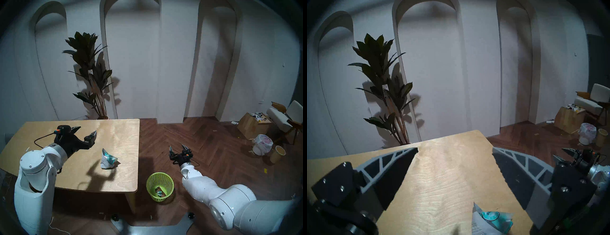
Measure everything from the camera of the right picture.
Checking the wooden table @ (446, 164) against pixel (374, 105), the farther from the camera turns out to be pixel (374, 105).
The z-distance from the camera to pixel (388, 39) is 1.12 m.
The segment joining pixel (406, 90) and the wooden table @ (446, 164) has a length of 1.12 m.
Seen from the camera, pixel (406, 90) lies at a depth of 1.30 m.
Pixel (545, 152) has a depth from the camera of 1.34 m.
